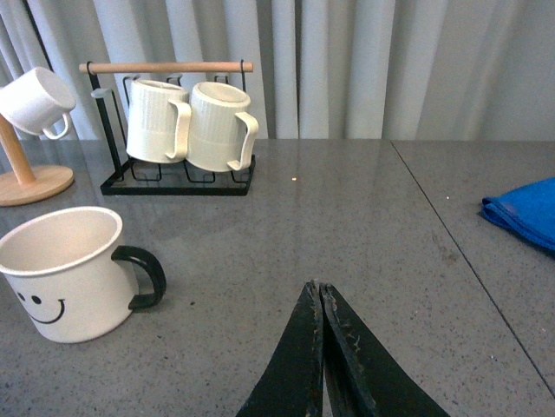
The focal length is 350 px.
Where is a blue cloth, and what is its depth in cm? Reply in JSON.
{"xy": [526, 211], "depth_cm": 42.2}
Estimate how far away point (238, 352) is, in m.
0.285
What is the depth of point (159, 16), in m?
0.618
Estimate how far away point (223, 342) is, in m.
0.293
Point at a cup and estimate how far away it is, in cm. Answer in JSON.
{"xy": [67, 274], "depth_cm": 25.1}
